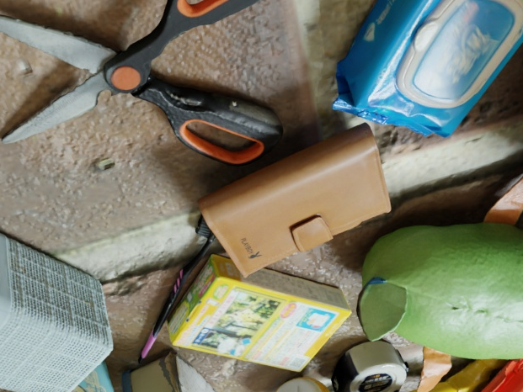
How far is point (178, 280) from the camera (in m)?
0.647
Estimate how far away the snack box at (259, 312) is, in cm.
68.1
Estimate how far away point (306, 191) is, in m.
0.566
